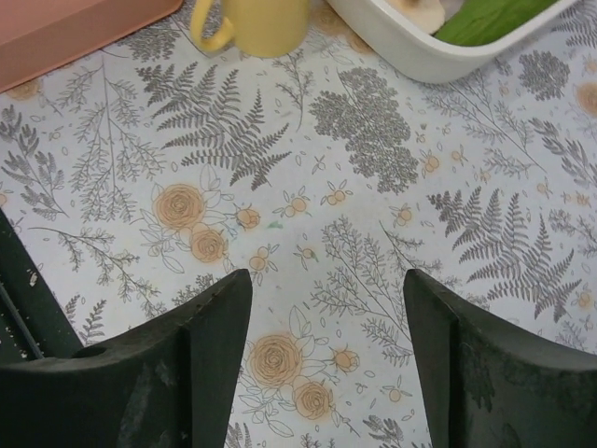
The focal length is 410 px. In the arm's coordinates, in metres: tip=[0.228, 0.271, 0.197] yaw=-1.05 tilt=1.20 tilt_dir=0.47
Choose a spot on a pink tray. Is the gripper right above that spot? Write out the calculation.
Pink tray: pixel (3, 41)
Spot straight below the gripper: (302, 324)
Error right in the image ≈ -0.240 m
Error up in the image ≈ 0.208 m
Image right, in the arm's axes = (cos(yaw), sin(yaw)) = (cos(-1.05), sin(-1.05)) = (0.498, -0.867)
Image up, in the arm's axes = (-sin(yaw), cos(yaw)) = (0.867, 0.498)
Move = error right × image right + error up × image up = -0.240 × (0.498, -0.867) + 0.208 × (0.867, 0.498) = (0.061, 0.312) m
Goal = tip + move = (0.228, 0.271) + (0.061, 0.312) = (0.289, 0.583) m
Distance to move = √(0.061² + 0.312²) = 0.318 m
Lined up (within 0.02 m)? 0.318 ≥ 0.02, so no
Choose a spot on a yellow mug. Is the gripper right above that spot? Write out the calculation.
Yellow mug: pixel (266, 23)
Spot straight below the gripper: (302, 324)
Error right in the image ≈ -0.038 m
Error up in the image ≈ 0.247 m
Image right, in the arm's axes = (cos(yaw), sin(yaw)) = (cos(-1.05), sin(-1.05)) = (0.498, -0.867)
Image up, in the arm's axes = (-sin(yaw), cos(yaw)) = (0.867, 0.498)
Move = error right × image right + error up × image up = -0.038 × (0.498, -0.867) + 0.247 × (0.867, 0.498) = (0.195, 0.156) m
Goal = tip + move = (0.228, 0.271) + (0.195, 0.156) = (0.423, 0.427) m
Distance to move = √(0.195² + 0.156²) = 0.250 m
Lined up (within 0.02 m)? 0.250 ≥ 0.02, so no
